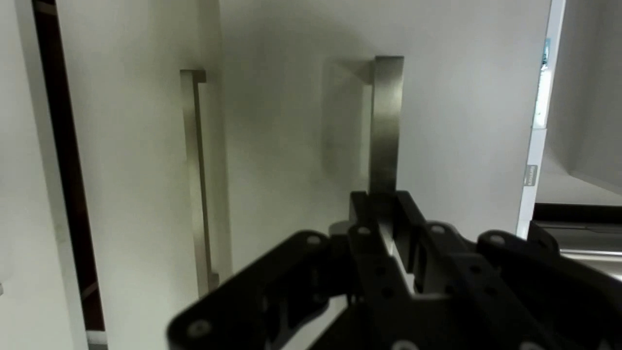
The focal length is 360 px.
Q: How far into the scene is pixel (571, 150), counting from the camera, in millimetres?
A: ~861 millimetres
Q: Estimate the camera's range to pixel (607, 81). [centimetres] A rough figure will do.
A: ~78 centimetres
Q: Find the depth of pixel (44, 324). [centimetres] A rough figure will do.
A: ~43 centimetres
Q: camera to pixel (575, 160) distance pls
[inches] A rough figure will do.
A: ~34 inches
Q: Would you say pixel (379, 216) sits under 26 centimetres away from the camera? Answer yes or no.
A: yes
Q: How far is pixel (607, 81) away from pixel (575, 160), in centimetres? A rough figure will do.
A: ~19 centimetres
